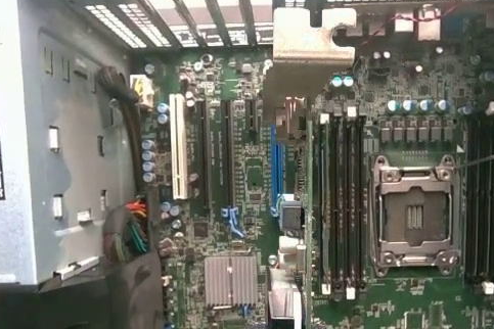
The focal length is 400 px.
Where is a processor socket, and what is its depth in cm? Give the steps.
Position in the image: (415, 208)
Edge pixels: (415, 167), (416, 266)
Apparent span = sqrt((416 - 415)^2 + (266 - 167)^2) = 99 px
True span ≈ 8.4 cm
Distance = focal length * true span / apparent span = 400 * 8.4 / 99 = 33.9 cm
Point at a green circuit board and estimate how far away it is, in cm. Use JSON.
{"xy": [417, 309], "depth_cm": 34.9}
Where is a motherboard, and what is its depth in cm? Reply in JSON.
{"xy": [413, 178], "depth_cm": 33.5}
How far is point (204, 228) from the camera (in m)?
0.35
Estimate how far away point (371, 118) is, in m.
0.34
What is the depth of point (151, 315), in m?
0.30
